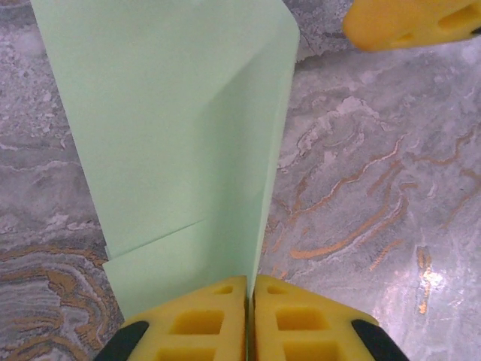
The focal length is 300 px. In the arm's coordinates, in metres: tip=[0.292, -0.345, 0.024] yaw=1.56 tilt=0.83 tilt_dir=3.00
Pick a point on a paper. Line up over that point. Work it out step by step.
Paper: pixel (173, 135)
Where the gripper would land: (246, 292)
Error right in the image ≈ -0.028 m
Error up in the image ≈ 0.054 m
Image right, in the arm's axes = (cos(yaw), sin(yaw)) = (cos(1.56), sin(1.56)) = (0.011, 1.000)
Image up, in the arm's axes = (-sin(yaw), cos(yaw)) = (-1.000, 0.011)
Move = error right × image right + error up × image up = -0.028 × (0.011, 1.000) + 0.054 × (-1.000, 0.011) = (-0.054, -0.027) m
New position = tip + move = (0.292, -0.345) + (-0.054, -0.027) = (0.238, -0.372) m
Distance to move = √((-0.054)² + (-0.027)²) = 0.060 m
Lined up before moving (within 0.02 m)? 0.060 ≥ 0.02, so no
